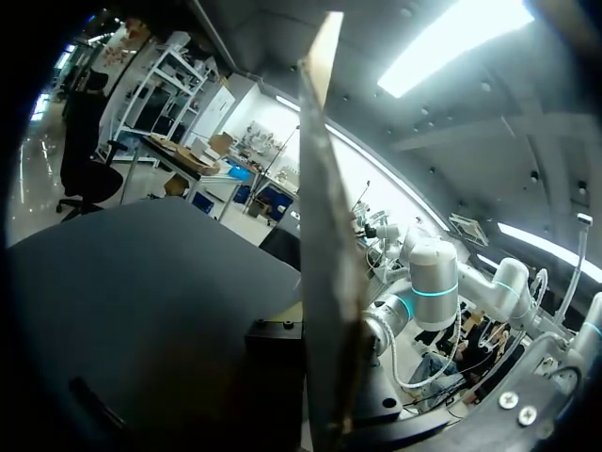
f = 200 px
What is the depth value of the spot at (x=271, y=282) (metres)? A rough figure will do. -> 0.56 metres
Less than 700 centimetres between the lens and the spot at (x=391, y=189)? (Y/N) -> Y
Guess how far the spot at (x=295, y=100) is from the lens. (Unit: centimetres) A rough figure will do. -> 364 centimetres
